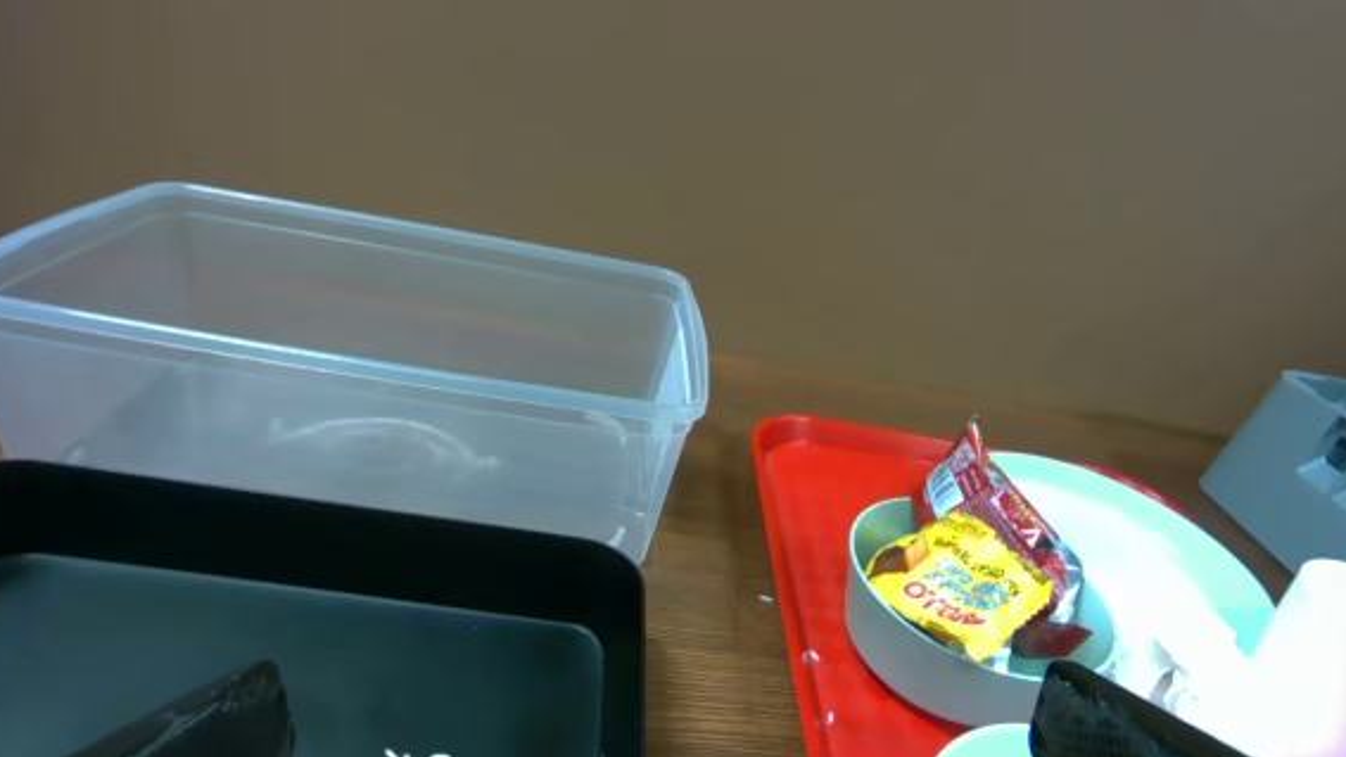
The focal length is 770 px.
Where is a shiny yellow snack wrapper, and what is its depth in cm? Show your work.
Pixel: (948, 577)
Edge pixels: (906, 537), (1015, 629)
Apparent size = √((1015 − 906)² + (629 − 537)²) = 143 px
Real size ≈ 6.0 cm
Depth = focal length × real size / apparent size = 770 × 6.0 / 143 = 32.3 cm
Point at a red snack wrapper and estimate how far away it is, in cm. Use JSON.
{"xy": [969, 487], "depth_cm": 36.6}
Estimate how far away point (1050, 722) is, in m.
0.092
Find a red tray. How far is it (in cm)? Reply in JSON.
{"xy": [834, 463], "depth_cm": 51.6}
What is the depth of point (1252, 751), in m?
0.337
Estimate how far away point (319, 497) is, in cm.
34.9
